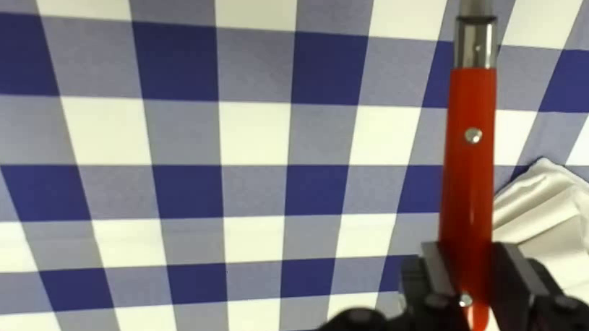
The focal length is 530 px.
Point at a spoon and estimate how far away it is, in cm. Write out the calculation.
Location: (468, 175)
Opposite edges: (445, 145), (494, 148)
Size in the image = √((494 − 445)² + (148 − 145)²) = 49 px
Real size ≈ 1.5 cm
Distance = focal length × real size / size in the image = 530 × 1.5 / 49 = 16.2 cm
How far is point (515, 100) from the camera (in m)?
0.341
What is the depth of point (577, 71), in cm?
33.7
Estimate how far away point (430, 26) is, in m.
0.298
